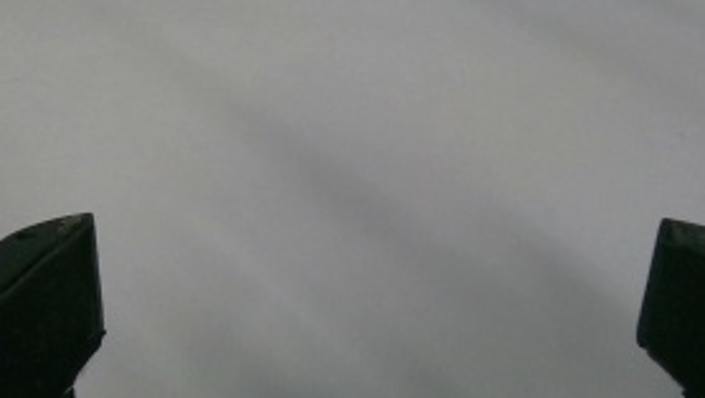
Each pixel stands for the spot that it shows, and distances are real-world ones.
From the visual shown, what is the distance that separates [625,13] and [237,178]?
0.514 feet

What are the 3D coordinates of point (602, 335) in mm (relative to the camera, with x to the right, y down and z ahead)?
(62, 34, 143)

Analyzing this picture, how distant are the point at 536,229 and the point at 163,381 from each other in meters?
0.11

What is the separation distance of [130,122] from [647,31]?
0.18 metres

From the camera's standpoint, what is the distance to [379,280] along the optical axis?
0.488 feet

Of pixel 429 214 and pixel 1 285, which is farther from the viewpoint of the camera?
pixel 429 214

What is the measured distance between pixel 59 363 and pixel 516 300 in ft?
0.37

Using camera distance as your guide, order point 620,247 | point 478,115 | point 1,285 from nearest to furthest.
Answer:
1. point 1,285
2. point 620,247
3. point 478,115

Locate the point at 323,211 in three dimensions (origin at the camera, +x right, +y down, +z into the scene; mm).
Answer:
(-9, 4, 160)

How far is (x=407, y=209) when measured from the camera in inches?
6.35

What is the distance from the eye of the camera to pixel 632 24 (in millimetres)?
208

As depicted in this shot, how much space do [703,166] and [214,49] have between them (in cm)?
16.3

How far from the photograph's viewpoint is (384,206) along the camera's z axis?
0.16m

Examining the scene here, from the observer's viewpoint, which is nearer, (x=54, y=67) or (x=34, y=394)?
(x=34, y=394)

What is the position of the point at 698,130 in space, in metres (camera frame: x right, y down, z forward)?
(0.109, -0.022, 0.181)

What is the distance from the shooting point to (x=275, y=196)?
162 mm

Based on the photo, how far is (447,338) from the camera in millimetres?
141

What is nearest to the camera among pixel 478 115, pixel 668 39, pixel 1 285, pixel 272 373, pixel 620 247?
pixel 1 285

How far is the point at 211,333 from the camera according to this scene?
5.47 inches

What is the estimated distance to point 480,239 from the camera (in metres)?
0.16

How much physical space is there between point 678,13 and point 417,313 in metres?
0.16

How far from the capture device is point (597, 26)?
0.21m

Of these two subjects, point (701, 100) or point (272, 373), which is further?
point (701, 100)
